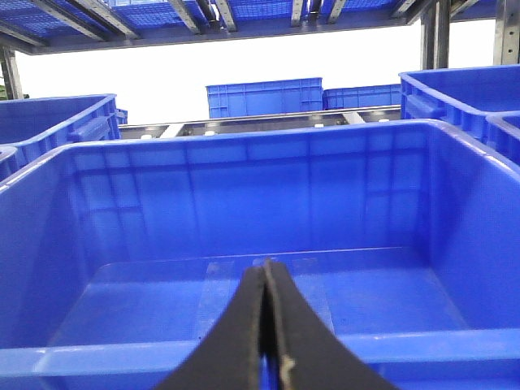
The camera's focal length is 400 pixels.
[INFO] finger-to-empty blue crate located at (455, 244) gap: 34 centimeters.
